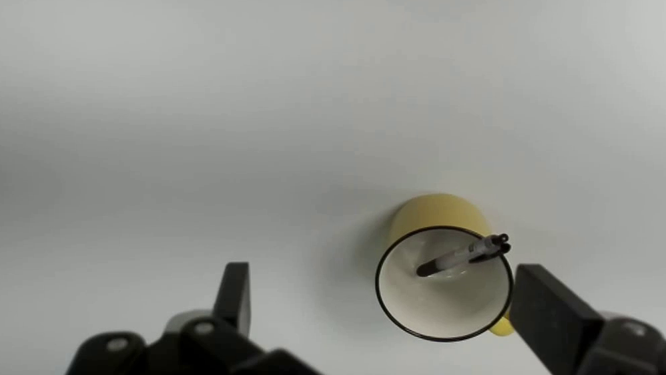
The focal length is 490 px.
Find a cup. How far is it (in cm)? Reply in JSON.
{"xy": [448, 306], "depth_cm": 39.5}
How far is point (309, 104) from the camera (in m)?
0.408
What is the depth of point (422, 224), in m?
0.352
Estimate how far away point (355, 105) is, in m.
0.401
